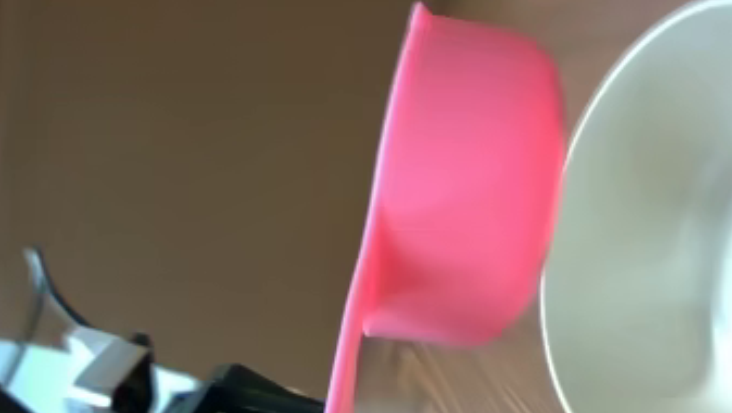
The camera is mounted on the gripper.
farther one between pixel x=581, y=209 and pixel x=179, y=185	pixel x=179, y=185
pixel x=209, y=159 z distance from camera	1.014 meters
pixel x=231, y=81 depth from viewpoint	0.996 meters
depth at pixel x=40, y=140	0.983 meters
